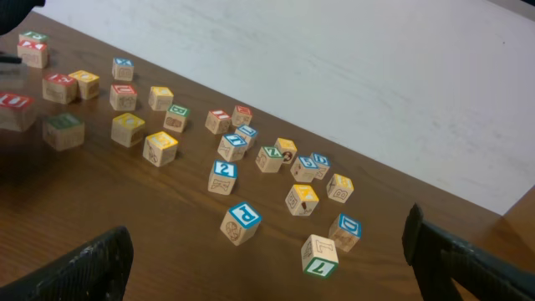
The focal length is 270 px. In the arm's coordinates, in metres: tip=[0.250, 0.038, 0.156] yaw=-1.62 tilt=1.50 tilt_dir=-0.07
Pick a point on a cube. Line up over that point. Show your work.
Cube: pixel (242, 220)
Going straight down, the gripper lands: below the image
Gap right in the image ≈ 0.022 m
Gap up in the image ≈ 0.149 m
Image right, in the arm's axes = (cos(yaw), sin(yaw)) = (cos(-1.62), sin(-1.62)) = (-0.049, -0.999)
Image up, in the arm's axes = (-sin(yaw), cos(yaw)) = (0.999, -0.049)
Move = gap right × image right + gap up × image up = 0.022 × (-0.049, -0.999) + 0.149 × (0.999, -0.049) = (0.148, -0.029) m
Goal = tip + move = (0.250, 0.038) + (0.148, -0.029) = (0.398, 0.009) m
Distance to move = √(0.148² + (-0.029)²) = 0.151 m
Lined up already (within 0.02 m)? 0.151 ≥ 0.02, so no
